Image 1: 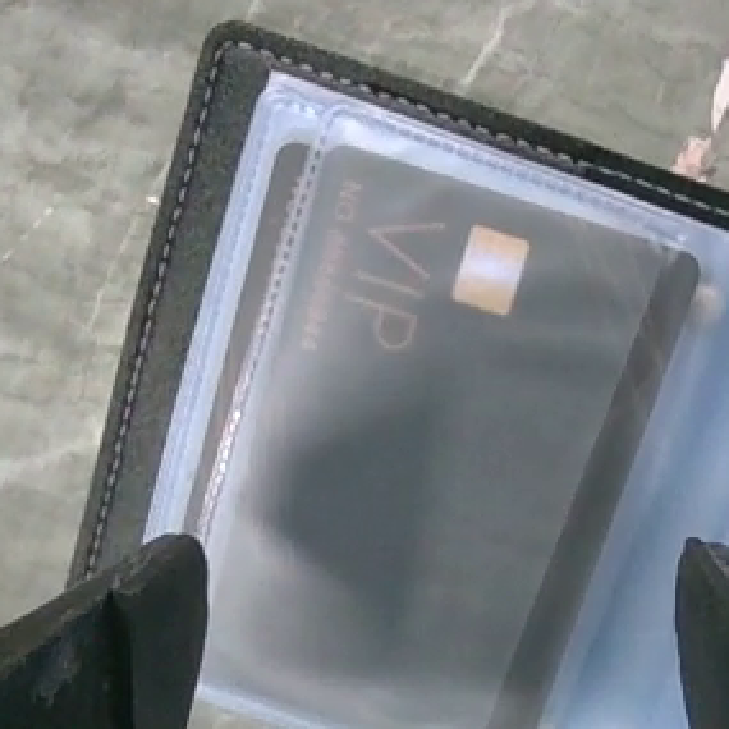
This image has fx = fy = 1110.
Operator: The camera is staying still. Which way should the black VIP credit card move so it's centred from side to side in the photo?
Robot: left
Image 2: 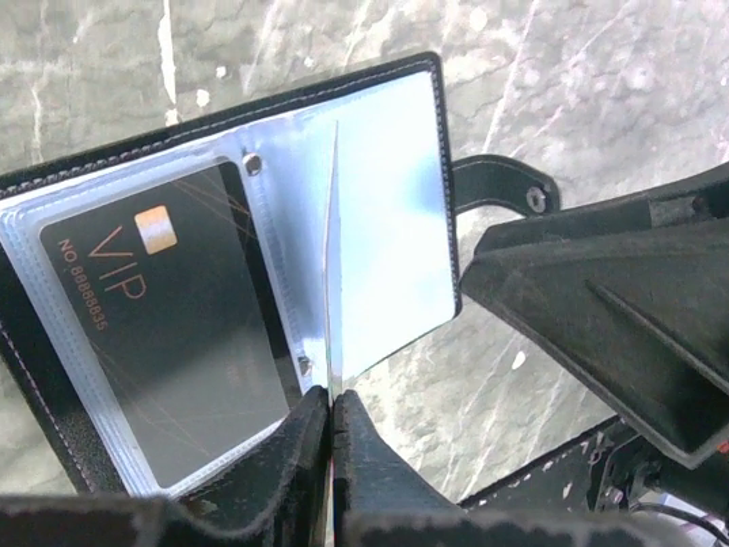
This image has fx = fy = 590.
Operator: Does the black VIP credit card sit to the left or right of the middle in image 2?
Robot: left
